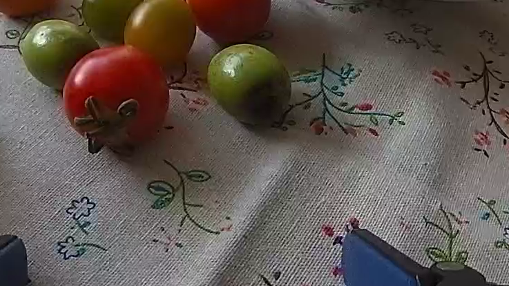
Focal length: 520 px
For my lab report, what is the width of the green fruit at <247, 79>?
2.9 centimetres
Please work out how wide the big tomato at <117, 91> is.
3.4 centimetres
